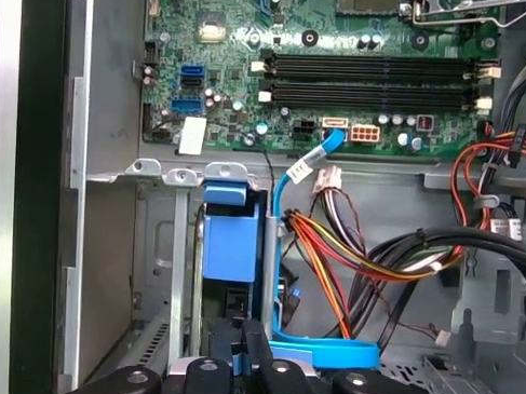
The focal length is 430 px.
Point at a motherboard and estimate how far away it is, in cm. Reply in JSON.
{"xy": [301, 24], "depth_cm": 30.4}
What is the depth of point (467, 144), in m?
0.289
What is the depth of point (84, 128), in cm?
17.0
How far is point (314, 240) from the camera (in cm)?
25.6
